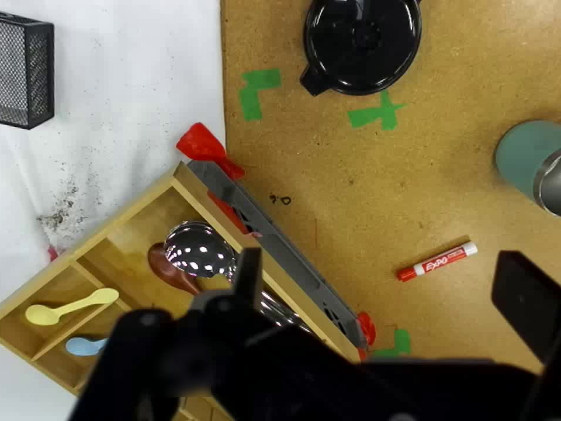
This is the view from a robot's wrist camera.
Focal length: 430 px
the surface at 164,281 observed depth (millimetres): 494
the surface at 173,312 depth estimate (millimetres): 518
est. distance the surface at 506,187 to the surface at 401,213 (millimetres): 148
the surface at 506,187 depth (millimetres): 582
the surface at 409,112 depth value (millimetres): 536
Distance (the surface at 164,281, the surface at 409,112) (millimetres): 361
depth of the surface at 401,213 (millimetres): 600
